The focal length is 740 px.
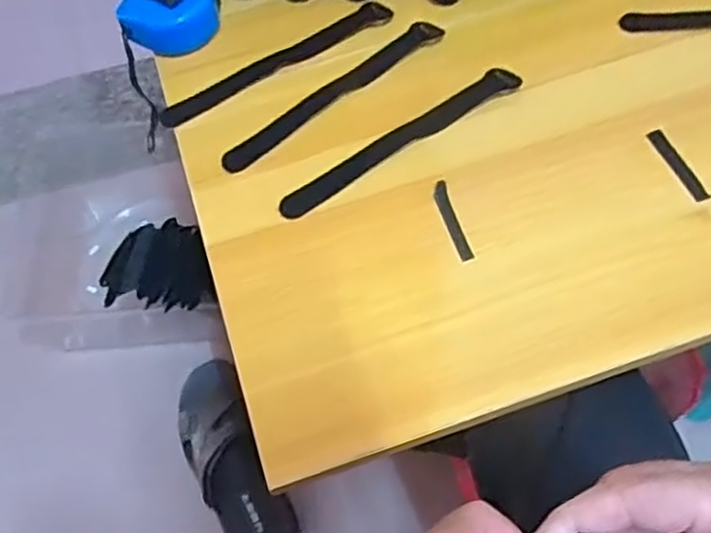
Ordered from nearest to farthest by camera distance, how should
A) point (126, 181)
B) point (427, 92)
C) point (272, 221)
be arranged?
point (272, 221)
point (427, 92)
point (126, 181)

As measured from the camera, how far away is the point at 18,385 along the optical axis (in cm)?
100.6

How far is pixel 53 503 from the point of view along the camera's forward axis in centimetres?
92.8

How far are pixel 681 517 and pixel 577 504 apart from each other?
37 mm

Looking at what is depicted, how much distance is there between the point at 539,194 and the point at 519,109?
0.230ft

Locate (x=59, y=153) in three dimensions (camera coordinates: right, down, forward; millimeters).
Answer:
(-484, -184, 1207)

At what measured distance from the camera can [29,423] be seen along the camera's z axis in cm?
97.2

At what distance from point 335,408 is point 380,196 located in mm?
147

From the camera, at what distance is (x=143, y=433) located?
953mm

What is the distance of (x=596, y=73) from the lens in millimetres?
530

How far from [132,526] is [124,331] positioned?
0.260 metres

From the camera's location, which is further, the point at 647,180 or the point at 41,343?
the point at 41,343

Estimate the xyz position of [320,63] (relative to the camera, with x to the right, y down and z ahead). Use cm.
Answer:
(-2.6, -15.4, 56.0)

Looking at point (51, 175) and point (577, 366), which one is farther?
point (51, 175)

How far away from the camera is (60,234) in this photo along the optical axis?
111.1cm

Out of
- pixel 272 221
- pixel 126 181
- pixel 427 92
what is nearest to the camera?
pixel 272 221

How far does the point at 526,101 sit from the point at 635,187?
0.099 m

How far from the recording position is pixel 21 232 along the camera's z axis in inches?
43.61

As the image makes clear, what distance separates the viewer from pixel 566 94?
52.5 cm

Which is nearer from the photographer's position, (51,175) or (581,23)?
(581,23)

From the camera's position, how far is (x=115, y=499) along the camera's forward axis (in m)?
0.925

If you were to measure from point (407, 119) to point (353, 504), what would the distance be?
529 millimetres

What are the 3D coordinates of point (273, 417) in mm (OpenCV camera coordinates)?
(-47, 87, 423)
